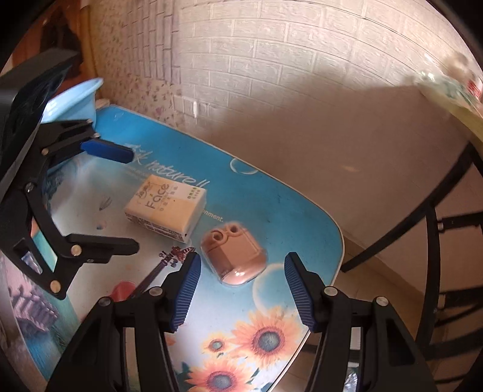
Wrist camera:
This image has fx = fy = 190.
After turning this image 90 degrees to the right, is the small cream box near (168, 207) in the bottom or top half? top
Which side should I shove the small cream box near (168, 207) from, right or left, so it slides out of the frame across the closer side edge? right
